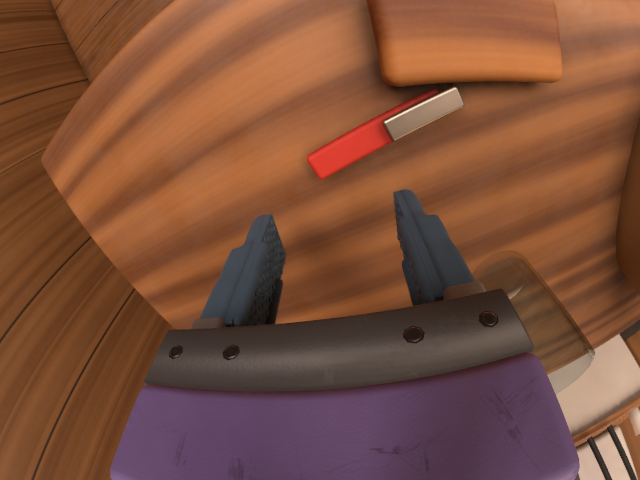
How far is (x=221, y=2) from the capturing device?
121mm

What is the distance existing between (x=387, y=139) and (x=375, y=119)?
0.045 ft

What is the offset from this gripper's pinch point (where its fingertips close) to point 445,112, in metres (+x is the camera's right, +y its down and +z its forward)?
(0.062, -0.064, -0.012)

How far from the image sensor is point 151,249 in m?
0.222

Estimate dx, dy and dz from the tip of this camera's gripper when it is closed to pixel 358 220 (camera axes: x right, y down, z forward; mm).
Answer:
(18, -5, 45)

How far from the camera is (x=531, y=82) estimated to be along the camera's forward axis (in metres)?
0.134

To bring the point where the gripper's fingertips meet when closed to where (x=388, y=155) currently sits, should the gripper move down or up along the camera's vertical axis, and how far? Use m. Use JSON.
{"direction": "up", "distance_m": 0.045}

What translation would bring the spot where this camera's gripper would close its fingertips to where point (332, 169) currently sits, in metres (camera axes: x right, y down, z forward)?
(-0.001, -0.035, 0.018)

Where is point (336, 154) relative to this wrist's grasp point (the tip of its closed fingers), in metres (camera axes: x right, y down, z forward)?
(0.001, -0.043, 0.013)

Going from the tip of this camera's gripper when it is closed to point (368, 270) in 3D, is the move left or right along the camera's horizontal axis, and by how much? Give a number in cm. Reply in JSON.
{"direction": "right", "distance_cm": 2.9}

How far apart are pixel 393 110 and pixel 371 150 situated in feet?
0.090

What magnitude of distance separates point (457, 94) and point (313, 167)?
0.096m

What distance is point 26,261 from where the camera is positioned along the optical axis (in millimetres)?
461

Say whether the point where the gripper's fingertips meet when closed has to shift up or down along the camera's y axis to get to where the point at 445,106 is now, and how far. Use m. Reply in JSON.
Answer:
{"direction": "up", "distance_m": 0.067}

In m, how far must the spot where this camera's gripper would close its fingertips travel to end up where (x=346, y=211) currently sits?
0.045

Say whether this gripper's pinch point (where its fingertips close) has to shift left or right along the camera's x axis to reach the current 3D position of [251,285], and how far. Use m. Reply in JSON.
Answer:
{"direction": "left", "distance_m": 0.034}

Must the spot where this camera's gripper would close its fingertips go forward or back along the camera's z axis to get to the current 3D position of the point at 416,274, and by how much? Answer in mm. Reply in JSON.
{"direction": "back", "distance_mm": 62}

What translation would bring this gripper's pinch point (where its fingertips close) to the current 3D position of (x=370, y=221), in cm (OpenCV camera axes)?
(2.6, -0.5, 4.5)

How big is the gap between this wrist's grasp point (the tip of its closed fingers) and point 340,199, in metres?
0.042

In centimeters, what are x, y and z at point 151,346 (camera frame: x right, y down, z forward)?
(-53.5, 33.8, 76.6)
